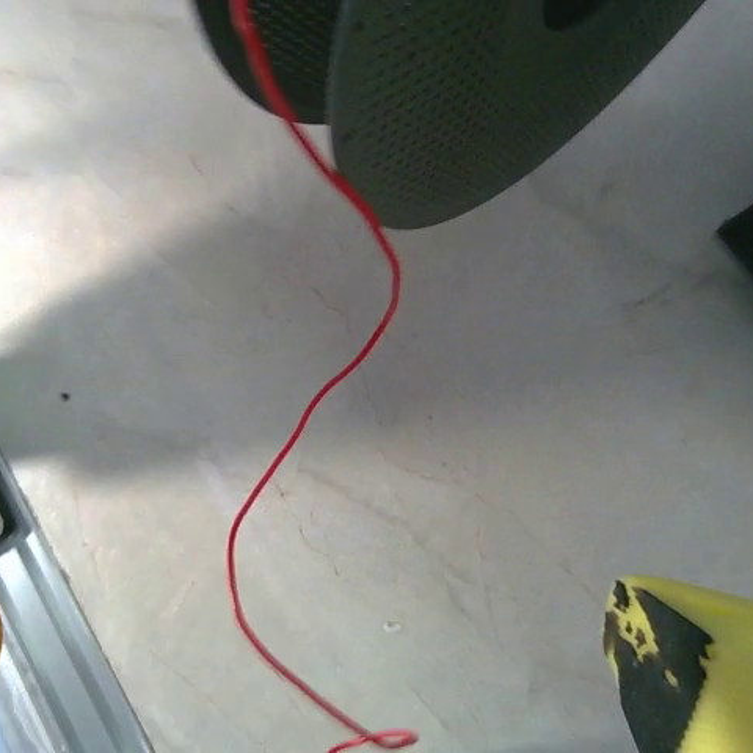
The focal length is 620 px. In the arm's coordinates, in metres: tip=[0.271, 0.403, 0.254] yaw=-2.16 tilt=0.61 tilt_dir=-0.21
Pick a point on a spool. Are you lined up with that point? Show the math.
Spool: pixel (471, 79)
Where the gripper would land if lowered straight down: (412, 488)
Gap right in the image ≈ 0.031 m
Gap up in the image ≈ 0.122 m
Image right, in the arm's axes = (cos(yaw), sin(yaw)) = (cos(-2.16), sin(-2.16)) = (-0.556, -0.831)
Image up, in the arm's axes = (-sin(yaw), cos(yaw)) = (0.831, -0.556)
Move = gap right × image right + gap up × image up = 0.031 × (-0.556, -0.831) + 0.122 × (0.831, -0.556) = (0.084, -0.094) m
Goal = tip + move = (0.271, 0.403) + (0.084, -0.094) = (0.355, 0.309) m
Distance to move = √(0.084² + (-0.094)²) = 0.126 m
Lined up (within 0.02 m)? 0.126 ≥ 0.02, so no
